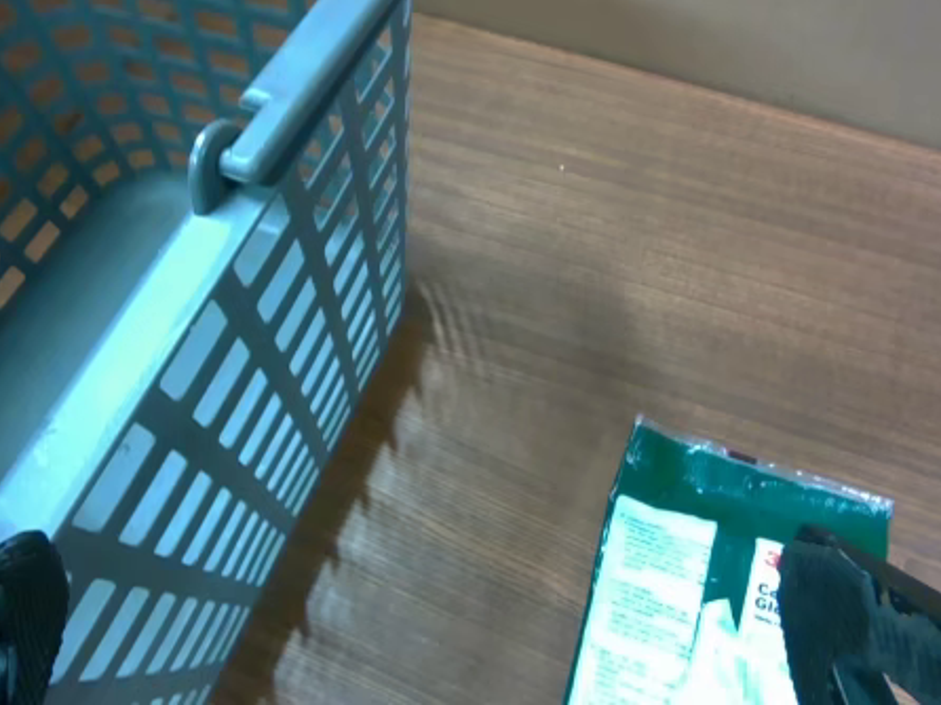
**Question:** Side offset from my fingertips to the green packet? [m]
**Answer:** right 0.150

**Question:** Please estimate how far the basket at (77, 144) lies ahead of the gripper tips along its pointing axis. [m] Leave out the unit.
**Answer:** 0.372

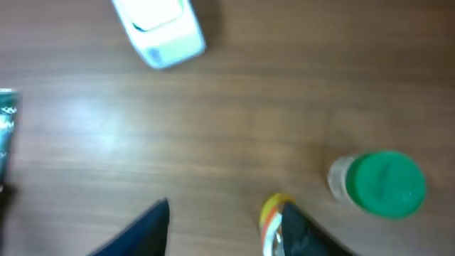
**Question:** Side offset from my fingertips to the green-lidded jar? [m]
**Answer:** right 0.149

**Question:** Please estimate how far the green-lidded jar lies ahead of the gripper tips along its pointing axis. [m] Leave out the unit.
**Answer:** 0.113

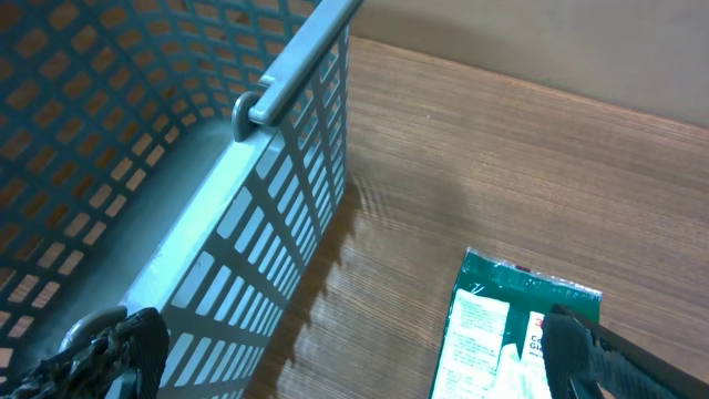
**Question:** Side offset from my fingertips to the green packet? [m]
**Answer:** right 0.150

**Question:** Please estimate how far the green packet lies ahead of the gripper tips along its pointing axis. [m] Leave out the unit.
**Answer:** 0.210

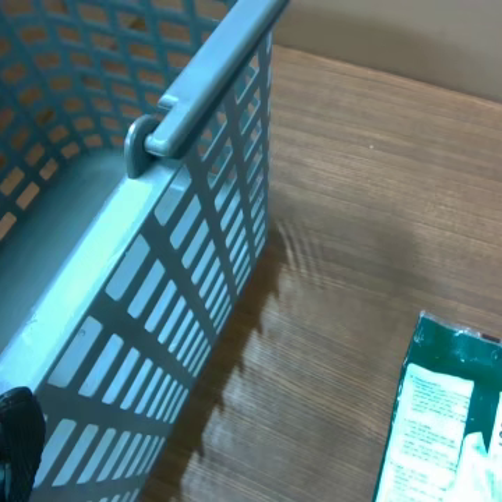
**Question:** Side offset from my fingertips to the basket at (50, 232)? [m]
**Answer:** left 0.223

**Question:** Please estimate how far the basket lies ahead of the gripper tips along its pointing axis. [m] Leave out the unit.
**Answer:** 0.328

